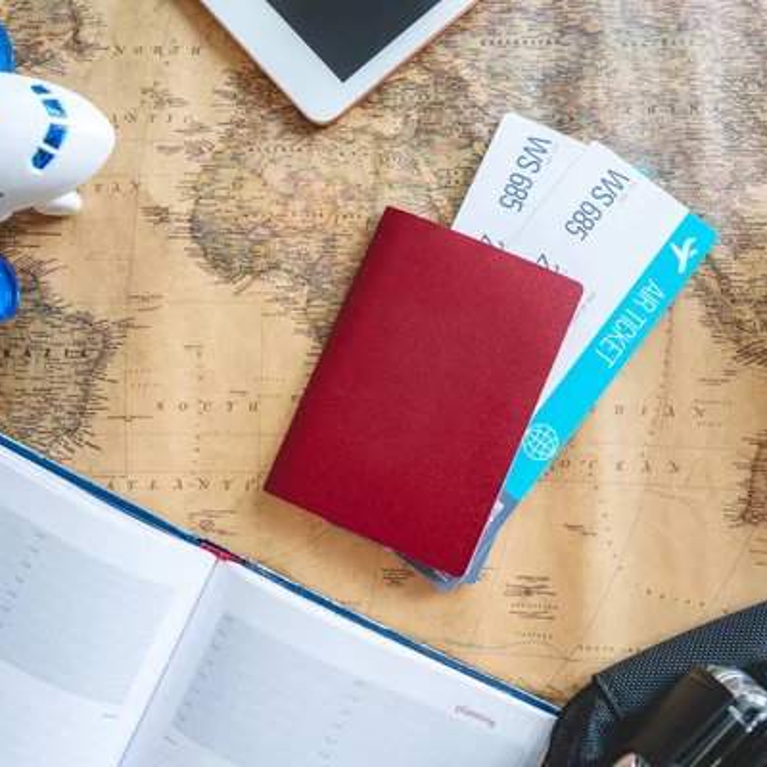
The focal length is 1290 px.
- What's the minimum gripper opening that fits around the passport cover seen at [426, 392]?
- 8.5 cm.
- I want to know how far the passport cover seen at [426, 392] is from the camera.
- 51.4 cm.
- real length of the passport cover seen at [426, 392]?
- 12.5 cm.
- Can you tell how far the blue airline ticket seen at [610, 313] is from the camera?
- 52.3 cm.
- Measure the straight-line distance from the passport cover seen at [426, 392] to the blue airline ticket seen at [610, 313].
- 8.1 cm.
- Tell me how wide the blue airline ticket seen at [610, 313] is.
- 8.4 cm.
